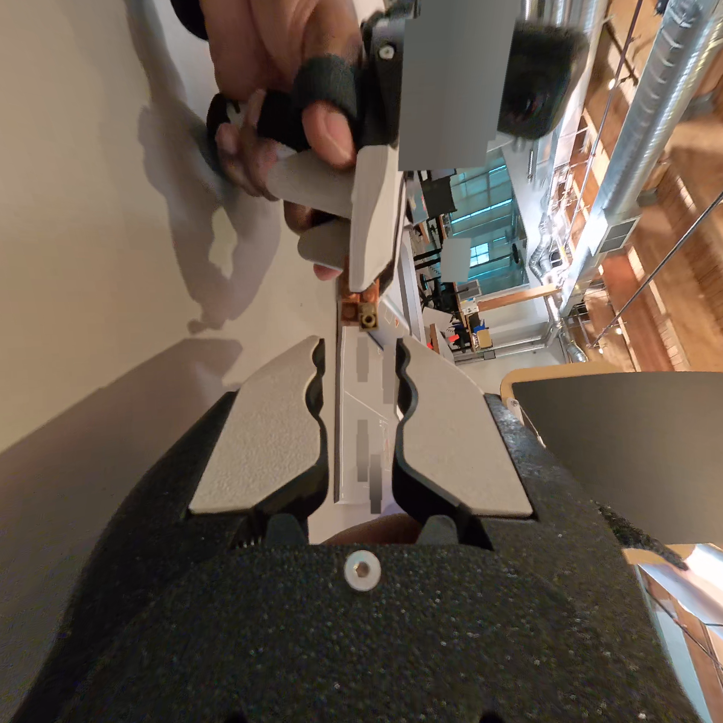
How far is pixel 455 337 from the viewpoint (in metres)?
3.75

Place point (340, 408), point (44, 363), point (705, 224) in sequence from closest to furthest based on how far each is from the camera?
point (44, 363) < point (340, 408) < point (705, 224)

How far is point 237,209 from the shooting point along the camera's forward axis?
20.1cm

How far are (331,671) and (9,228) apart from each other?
149mm

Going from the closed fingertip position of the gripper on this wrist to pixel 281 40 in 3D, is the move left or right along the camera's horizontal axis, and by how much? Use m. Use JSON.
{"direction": "left", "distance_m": 0.037}

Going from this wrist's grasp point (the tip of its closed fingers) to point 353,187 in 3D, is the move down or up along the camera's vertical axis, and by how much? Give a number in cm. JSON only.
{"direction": "up", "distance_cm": 6.3}

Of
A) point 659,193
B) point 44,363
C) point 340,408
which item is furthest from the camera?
point 659,193

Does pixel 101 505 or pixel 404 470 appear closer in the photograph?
pixel 404 470

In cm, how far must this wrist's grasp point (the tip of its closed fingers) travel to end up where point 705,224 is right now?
445.8

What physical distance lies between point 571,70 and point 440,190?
12.570 feet

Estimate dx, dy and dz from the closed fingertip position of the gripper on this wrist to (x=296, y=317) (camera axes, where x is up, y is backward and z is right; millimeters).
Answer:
(25, -96, -51)

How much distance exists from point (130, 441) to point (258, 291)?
118 millimetres

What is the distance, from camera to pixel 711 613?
311.8 centimetres

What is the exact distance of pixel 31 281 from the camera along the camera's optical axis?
0.10 m

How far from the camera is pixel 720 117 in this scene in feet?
9.44

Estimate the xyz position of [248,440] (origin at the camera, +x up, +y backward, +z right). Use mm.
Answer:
(-20, -77, -29)

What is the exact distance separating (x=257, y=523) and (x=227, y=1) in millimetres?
232

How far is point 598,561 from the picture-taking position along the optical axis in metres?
0.06

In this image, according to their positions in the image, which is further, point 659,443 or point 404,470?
point 659,443

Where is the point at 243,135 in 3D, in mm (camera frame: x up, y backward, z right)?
(121, -162, -63)

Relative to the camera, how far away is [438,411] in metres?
0.09

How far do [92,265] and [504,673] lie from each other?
0.16m

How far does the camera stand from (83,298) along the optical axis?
112 millimetres

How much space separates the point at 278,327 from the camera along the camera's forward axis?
0.22 m

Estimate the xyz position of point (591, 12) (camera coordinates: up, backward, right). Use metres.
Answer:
(3.743, -3.254, 2.466)

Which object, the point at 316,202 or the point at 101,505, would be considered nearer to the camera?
the point at 101,505

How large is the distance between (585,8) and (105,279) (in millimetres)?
5547
